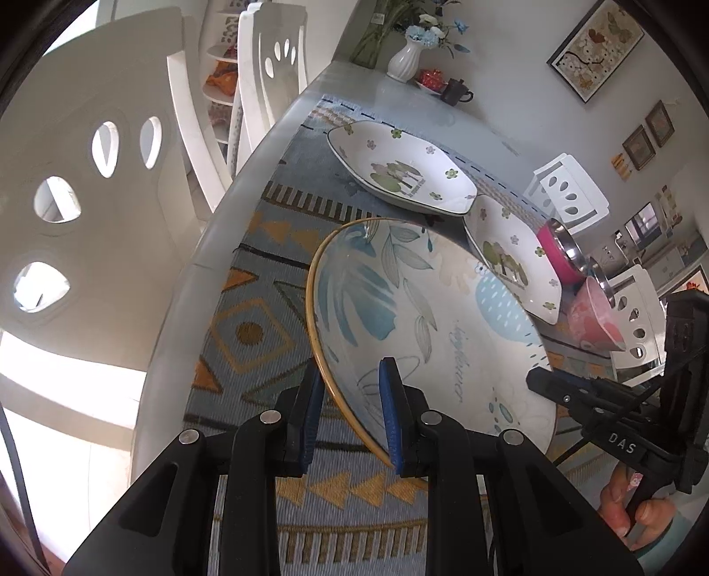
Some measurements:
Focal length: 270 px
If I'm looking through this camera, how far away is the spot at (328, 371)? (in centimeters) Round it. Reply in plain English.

The range from the camera to the spot at (328, 371) is 10 centimetres.

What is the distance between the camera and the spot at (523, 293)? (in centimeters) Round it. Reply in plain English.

The camera is separated from the spot at (523, 293) by 30 centimetres.

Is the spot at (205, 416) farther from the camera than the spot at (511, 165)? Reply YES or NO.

NO

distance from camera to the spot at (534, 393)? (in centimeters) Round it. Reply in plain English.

The image puts the spot at (534, 393) at a depth of 17 centimetres.

